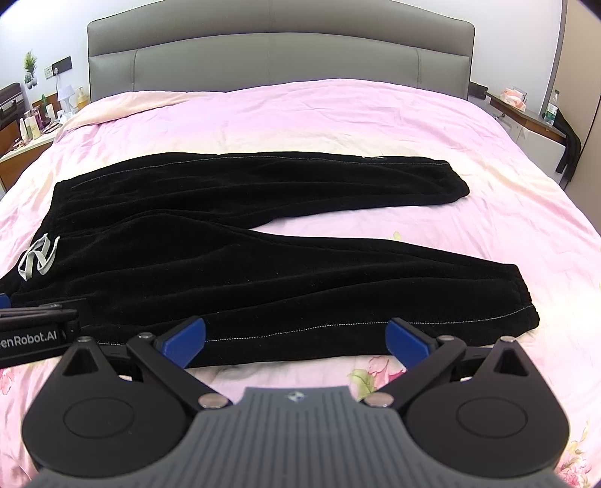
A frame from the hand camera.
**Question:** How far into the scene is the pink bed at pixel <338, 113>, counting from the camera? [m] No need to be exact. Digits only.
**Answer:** 0.79

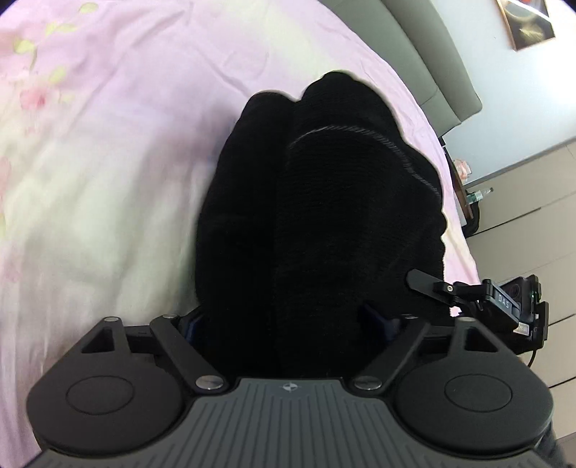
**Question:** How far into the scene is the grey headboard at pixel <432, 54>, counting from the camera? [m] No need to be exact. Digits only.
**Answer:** 0.97

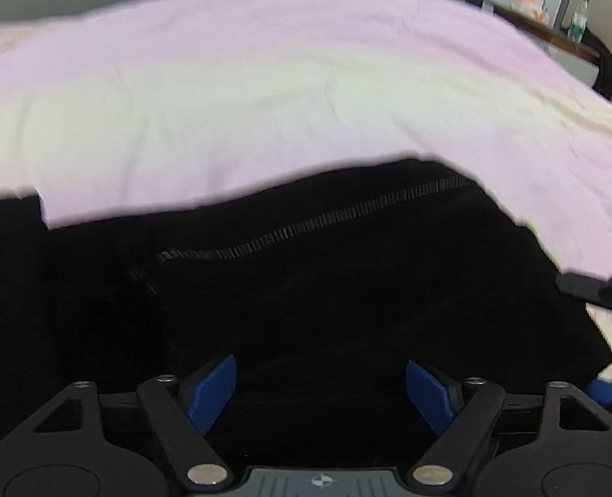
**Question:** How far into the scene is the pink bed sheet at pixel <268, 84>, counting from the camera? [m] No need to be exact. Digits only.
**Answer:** 0.48

